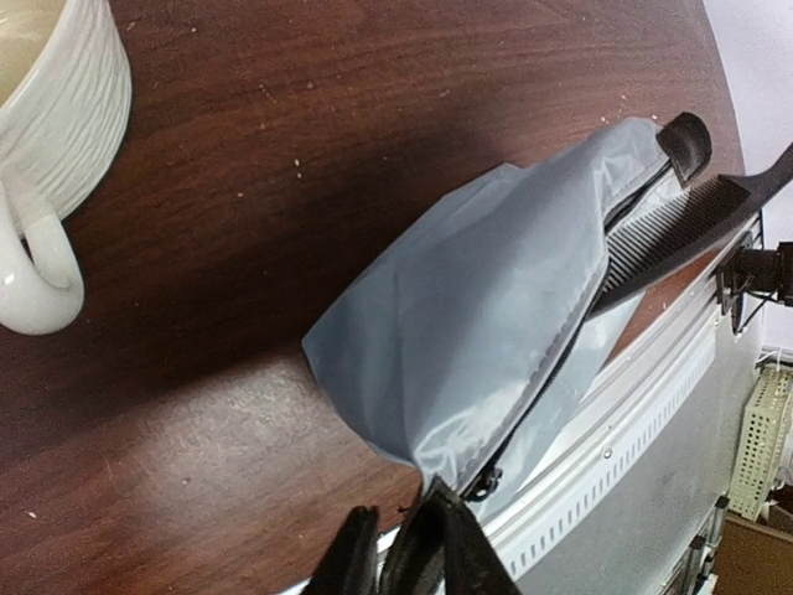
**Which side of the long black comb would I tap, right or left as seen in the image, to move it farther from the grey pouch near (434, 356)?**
Left.

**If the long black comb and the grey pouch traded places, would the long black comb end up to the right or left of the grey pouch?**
Left.

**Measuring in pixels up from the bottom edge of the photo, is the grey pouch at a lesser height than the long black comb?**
Yes.

